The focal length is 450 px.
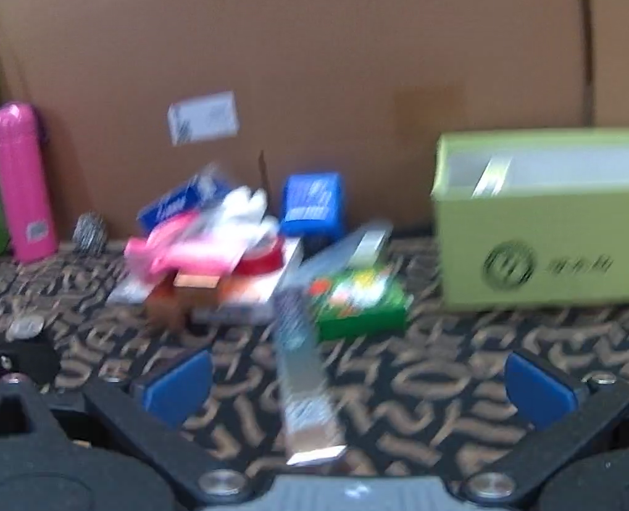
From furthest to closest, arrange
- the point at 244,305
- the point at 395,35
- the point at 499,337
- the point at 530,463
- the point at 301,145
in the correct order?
the point at 301,145, the point at 395,35, the point at 244,305, the point at 499,337, the point at 530,463

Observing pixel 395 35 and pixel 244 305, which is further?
pixel 395 35

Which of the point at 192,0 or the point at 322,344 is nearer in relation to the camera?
the point at 322,344

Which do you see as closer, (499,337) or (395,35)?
(499,337)

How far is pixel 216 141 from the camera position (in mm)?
469

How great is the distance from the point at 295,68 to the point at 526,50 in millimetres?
224

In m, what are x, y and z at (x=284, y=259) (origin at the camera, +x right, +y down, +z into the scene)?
(-0.024, 0.003, 0.371)

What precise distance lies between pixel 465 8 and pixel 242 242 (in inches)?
11.41

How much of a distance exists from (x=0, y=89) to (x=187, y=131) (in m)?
0.325

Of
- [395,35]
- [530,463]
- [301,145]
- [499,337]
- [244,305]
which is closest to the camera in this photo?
[530,463]

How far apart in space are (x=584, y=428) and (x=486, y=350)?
0.209m

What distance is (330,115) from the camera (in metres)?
0.432

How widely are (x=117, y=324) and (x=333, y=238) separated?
20.6 centimetres

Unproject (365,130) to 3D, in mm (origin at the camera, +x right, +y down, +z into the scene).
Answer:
(48, -121, 432)

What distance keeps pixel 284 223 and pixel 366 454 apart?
251 millimetres

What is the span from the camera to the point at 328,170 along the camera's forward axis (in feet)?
1.495

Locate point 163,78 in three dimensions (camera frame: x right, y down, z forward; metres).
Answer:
(-0.167, -0.189, 0.452)

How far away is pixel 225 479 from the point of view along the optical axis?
0.192 ft

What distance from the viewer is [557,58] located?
1.182 ft

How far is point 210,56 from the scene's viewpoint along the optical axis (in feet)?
1.417

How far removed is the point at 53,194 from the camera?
0.548m

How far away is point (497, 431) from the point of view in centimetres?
20.1

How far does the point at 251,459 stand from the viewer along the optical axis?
0.209 metres
